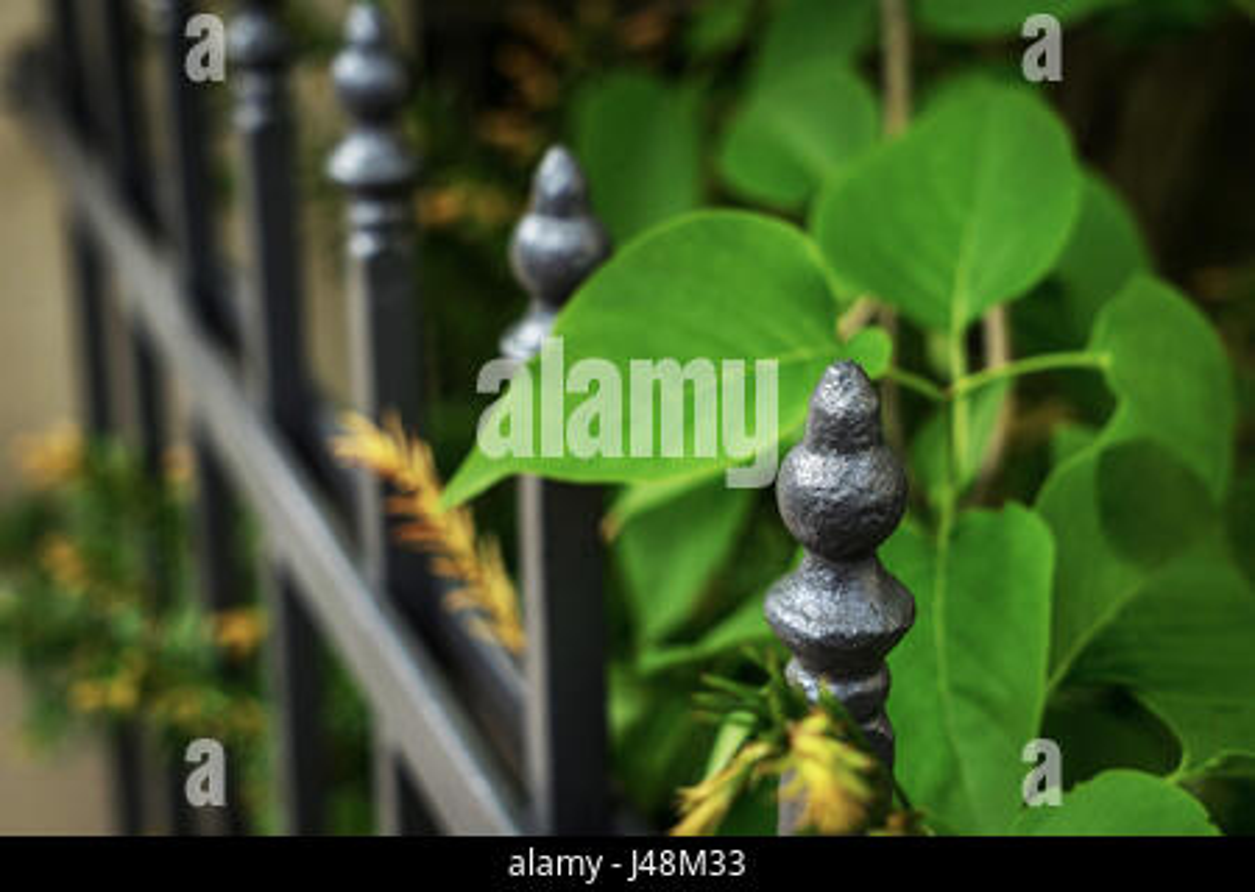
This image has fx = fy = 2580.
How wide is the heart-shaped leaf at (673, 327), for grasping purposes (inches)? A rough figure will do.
about 2 inches

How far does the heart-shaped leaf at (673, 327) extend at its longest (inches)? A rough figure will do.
about 3 inches

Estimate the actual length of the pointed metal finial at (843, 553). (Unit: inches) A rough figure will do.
about 3 inches

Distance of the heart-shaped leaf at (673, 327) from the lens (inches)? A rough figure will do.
about 19 inches

